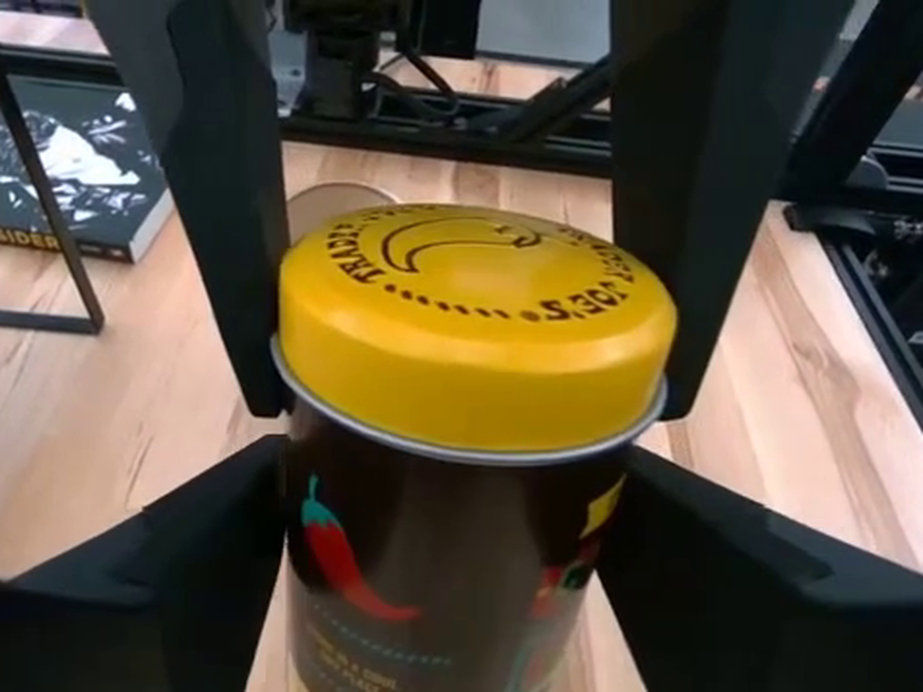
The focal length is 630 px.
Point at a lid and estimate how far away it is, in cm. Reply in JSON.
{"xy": [479, 326], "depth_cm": 6.0}
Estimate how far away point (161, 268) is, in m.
0.385
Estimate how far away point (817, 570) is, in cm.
6.0
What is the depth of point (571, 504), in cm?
6.9
